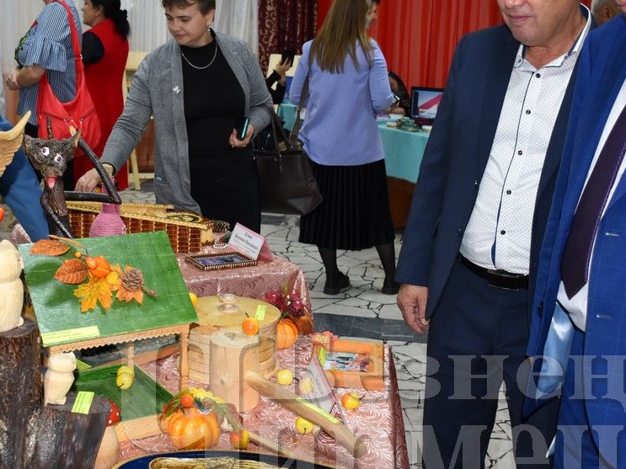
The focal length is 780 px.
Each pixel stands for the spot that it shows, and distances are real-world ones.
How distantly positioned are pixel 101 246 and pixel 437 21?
7.51 meters

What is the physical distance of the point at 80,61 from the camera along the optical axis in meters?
4.07

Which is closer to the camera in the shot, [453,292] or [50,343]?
[50,343]

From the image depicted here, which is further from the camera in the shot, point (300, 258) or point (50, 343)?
point (300, 258)

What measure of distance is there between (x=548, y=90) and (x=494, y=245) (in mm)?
402

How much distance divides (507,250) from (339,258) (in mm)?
3770

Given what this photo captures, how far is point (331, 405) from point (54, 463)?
24.1 inches

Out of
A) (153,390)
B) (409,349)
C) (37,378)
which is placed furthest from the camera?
(409,349)

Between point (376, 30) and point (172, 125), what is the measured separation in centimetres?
667

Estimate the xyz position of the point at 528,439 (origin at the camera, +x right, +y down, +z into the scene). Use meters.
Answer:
(0.54, 0.51, 2.03)

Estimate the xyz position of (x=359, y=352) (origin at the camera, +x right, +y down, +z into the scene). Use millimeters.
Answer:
(114, 292, 1971)

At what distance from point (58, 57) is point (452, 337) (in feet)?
8.54

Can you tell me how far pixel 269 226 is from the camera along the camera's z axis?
6.40 m

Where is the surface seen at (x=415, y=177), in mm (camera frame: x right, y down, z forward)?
(711, -401, 5471)

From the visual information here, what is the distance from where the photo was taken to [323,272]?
5.24m

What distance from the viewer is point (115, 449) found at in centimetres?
144

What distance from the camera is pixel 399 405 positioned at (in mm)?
1890

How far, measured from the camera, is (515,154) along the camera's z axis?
6.47 ft

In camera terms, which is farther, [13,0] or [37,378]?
[13,0]

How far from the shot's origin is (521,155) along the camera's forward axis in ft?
6.43

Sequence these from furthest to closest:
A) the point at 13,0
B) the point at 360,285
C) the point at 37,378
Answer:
the point at 13,0, the point at 360,285, the point at 37,378

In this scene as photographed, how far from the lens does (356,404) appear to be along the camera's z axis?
170 centimetres

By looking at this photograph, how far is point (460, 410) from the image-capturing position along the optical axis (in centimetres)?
216
